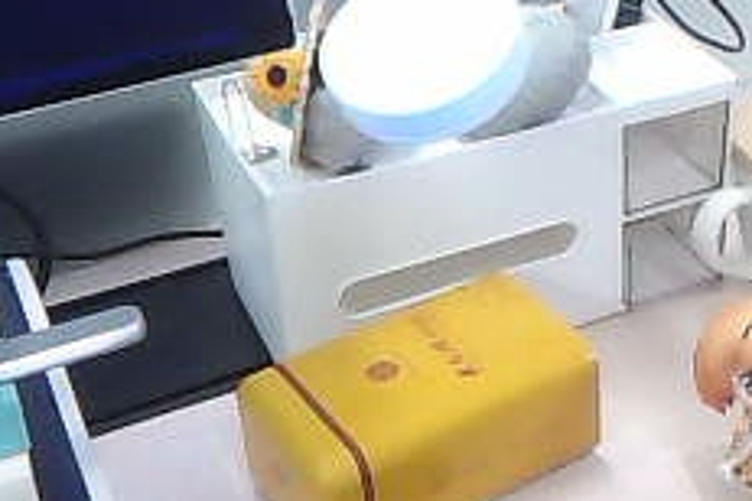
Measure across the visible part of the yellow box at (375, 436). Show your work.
Physical size ≈ 15.0 cm
Edges: (261, 494), (578, 335)
Apparent size = √((578 − 261)² + (494 − 335)²) = 355 px
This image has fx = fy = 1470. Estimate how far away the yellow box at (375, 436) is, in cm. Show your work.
Depth = focal length × physical size / apparent size = 1470 × 15.0 / 355 = 62.1 cm
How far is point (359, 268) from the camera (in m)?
0.67
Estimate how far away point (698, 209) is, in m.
0.74
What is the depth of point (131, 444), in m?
0.68
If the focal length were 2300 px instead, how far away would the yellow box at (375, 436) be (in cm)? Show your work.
Depth = focal length × physical size / apparent size = 2300 × 15.0 / 355 = 97.2 cm
